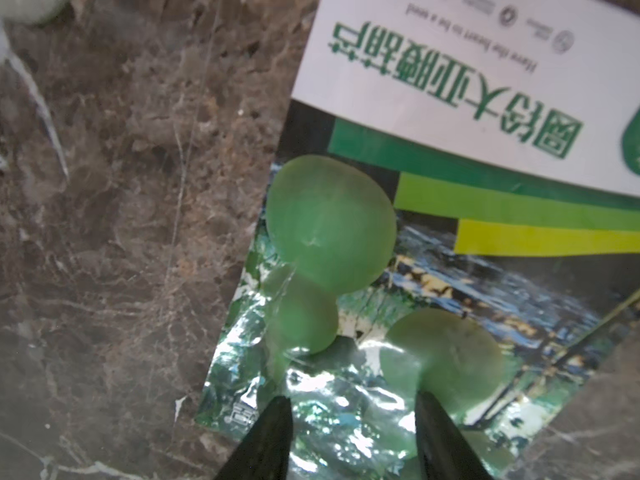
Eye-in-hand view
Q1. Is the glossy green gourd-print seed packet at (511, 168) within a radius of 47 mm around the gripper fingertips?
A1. no

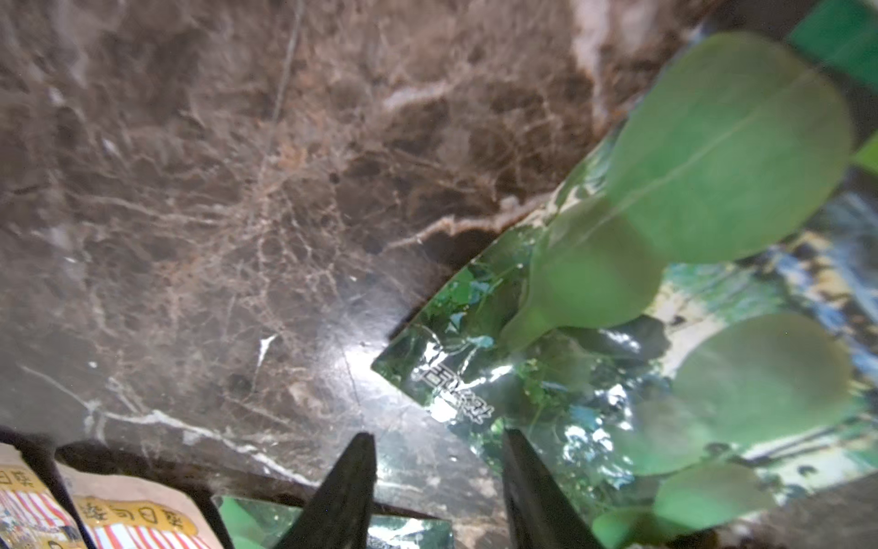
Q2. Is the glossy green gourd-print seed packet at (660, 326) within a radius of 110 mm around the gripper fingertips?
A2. yes

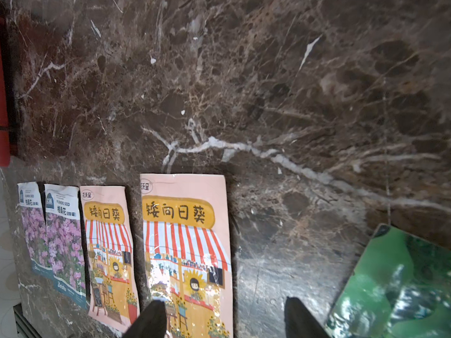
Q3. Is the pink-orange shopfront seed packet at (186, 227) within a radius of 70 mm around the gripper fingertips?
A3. no

